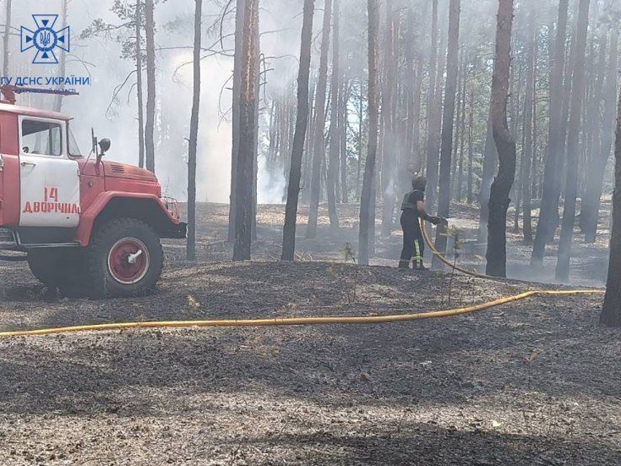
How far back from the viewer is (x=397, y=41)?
32.8 meters

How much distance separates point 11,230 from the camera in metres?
9.76

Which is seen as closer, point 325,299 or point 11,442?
point 11,442

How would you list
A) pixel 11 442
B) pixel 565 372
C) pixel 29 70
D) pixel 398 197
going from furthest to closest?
pixel 29 70 → pixel 398 197 → pixel 565 372 → pixel 11 442

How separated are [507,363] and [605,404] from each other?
1.31 meters

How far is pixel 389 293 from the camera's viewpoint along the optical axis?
11.1 m

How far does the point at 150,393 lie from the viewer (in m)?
5.87

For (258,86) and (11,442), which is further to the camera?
(258,86)

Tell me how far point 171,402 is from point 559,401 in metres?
3.16

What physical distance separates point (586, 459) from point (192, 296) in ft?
22.8

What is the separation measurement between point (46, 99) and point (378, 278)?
196 feet

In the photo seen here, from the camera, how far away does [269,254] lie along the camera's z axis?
76.3 ft

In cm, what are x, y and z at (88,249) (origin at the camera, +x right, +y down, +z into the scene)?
(-310, 22, 1037)

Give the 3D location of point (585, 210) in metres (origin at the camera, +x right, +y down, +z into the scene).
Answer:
(12.18, -1.01, 32.82)

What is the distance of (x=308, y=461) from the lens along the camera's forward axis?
4.19 meters

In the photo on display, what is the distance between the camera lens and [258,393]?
238 inches

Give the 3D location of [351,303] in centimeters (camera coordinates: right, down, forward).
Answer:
(58, 98, 1033)

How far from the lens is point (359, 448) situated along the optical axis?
177 inches

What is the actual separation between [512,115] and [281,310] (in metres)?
33.6

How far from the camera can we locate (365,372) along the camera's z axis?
693cm

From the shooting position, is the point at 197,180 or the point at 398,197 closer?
the point at 398,197

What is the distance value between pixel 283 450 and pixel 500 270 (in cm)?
1113

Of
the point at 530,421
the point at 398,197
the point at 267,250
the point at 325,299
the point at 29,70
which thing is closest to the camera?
the point at 530,421
